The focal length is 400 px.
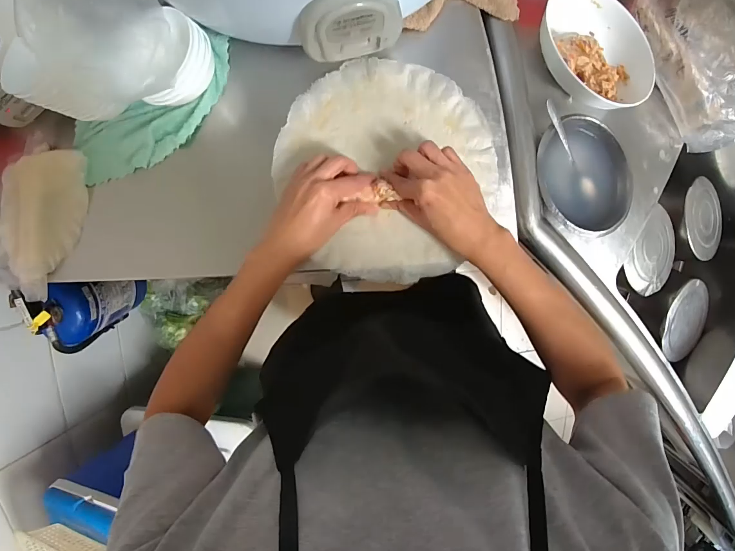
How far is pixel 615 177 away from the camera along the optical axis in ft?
1.491

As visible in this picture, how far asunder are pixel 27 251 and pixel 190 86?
1.125 feet

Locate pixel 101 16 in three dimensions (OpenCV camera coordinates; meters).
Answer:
(-0.240, -0.241, 0.245)

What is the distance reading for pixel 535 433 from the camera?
0.868 feet

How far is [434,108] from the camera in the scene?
1.393 feet

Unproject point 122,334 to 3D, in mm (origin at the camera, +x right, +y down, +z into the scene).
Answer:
(-766, 206, 1075)

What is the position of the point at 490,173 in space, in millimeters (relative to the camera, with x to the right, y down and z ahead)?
(145, -114, 432)

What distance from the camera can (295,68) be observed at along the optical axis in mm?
454

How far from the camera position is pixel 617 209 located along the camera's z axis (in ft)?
1.503

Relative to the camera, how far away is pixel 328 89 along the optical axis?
0.421 meters

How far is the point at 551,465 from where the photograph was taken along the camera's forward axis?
0.841ft

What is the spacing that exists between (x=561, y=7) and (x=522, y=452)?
1.903 feet

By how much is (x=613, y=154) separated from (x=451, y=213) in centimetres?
29.2

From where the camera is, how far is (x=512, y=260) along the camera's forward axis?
36.0cm

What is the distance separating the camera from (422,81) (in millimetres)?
417

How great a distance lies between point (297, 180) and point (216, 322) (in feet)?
0.534

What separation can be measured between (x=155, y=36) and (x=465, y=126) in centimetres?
35.4
